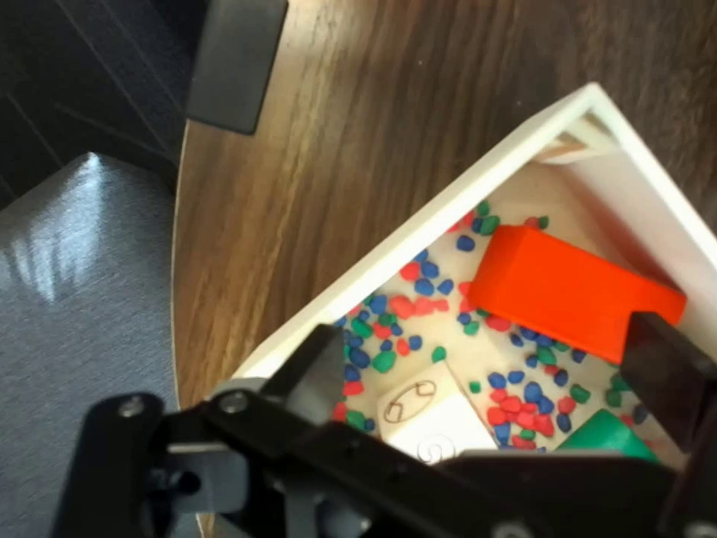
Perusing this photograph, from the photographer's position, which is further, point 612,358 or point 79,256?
point 79,256

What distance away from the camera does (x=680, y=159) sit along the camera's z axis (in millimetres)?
198

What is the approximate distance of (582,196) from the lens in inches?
7.59

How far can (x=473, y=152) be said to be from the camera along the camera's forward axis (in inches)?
7.88

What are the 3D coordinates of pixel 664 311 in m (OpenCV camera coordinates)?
(0.101, 0.014, 0.178)

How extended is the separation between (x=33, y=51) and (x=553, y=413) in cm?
138.2

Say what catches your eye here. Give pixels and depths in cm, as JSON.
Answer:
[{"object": "red block", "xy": [564, 291], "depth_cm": 17.5}, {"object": "pale block", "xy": [436, 414], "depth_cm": 18.2}, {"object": "chair seat", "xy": [56, 351], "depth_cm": 86.2}]

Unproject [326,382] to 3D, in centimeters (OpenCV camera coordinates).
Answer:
(-0.8, 2.8, 13.6)

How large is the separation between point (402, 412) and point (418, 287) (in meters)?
0.046

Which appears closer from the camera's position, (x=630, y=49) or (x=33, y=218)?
(x=630, y=49)

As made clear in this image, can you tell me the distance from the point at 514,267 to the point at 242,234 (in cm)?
10.0

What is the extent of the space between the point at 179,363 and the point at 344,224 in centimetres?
8.3

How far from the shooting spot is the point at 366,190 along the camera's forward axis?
0.666 feet

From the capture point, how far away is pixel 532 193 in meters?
0.200

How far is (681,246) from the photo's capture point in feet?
0.500

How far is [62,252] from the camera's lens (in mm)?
860

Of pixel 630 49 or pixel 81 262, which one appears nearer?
pixel 630 49

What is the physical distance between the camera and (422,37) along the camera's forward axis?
0.196 metres
